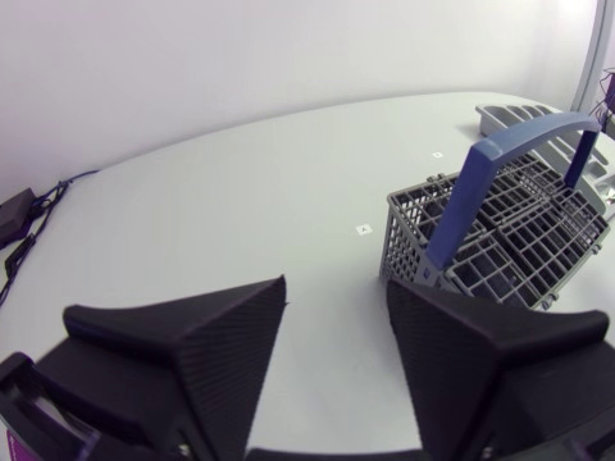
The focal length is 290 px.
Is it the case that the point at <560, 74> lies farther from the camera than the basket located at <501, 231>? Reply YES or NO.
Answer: YES
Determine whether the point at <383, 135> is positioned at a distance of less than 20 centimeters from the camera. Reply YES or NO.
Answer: NO
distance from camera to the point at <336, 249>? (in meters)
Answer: 0.353 meters
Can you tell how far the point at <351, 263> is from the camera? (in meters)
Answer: 0.337 meters
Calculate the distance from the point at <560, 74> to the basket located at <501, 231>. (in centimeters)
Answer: 128.5 centimeters
